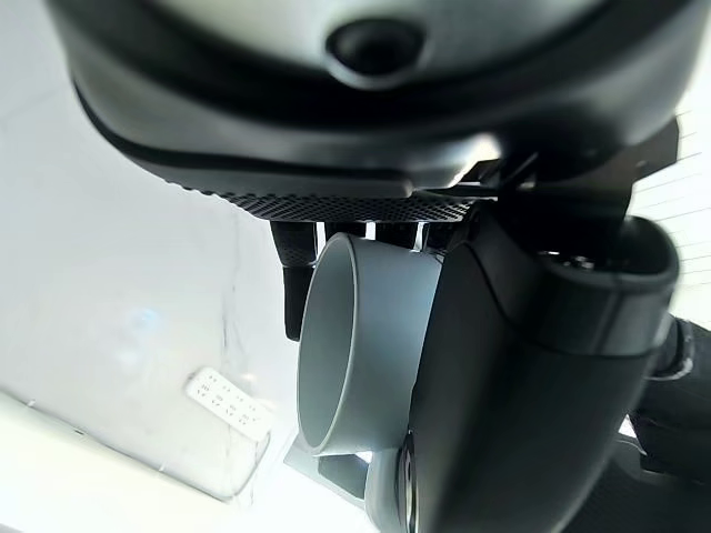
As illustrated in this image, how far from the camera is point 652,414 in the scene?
0.16 metres

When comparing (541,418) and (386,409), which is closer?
(541,418)

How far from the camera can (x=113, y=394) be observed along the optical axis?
1.765 feet

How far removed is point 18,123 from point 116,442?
485 millimetres

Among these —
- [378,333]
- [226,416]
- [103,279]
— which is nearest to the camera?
[378,333]

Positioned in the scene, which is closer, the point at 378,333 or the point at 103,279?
the point at 378,333

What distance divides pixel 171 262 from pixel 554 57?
2.133ft

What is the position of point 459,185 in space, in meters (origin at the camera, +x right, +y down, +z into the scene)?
(0.019, -0.020, 0.072)

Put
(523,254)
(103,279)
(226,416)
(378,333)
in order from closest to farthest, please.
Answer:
(523,254)
(378,333)
(103,279)
(226,416)

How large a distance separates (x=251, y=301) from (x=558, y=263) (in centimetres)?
68.7

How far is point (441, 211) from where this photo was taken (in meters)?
0.10

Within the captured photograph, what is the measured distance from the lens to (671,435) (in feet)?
0.50

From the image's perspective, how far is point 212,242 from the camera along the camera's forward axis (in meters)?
0.62

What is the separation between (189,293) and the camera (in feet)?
1.97

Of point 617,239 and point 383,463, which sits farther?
point 383,463

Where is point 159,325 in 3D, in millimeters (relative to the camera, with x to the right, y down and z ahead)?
(-362, 79, 575)

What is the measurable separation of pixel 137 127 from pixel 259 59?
0.085 feet

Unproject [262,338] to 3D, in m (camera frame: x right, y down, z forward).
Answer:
(-0.227, 0.121, 0.699)

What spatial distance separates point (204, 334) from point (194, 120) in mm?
645

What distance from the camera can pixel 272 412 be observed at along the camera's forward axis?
28.29 inches

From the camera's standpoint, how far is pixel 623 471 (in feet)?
0.47

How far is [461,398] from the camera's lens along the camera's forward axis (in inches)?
2.71

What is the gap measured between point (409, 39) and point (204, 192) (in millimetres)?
57
